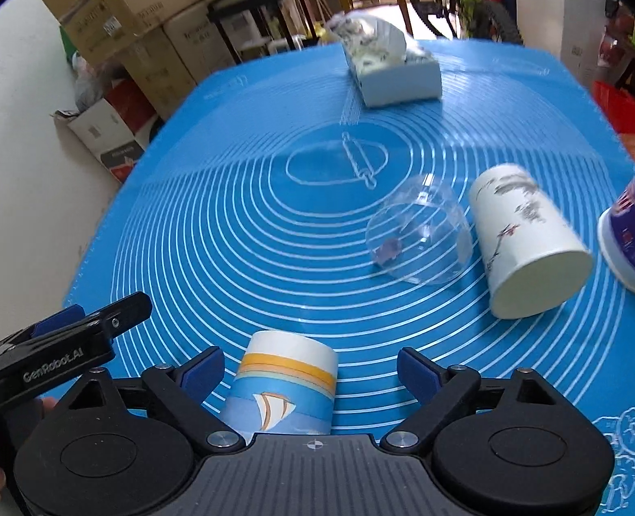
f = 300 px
[request] Please estimate how far the surface at (531, 408) lies from the surface at (424, 81). Report lengths in m. Use a full sentence.
[reply] The surface at (424, 81) lies at a distance from the surface at (531, 408) of about 0.322 meters.
[request] What's the distance from my viewpoint to the surface at (424, 81) (m)? Use a full sentence.
[reply] The depth of the surface at (424, 81) is 0.274 meters.
[request] the surface at (498, 464) further from lens than the surface at (390, 388)
Write 1 for yes and 0 for no.
[reply] 0
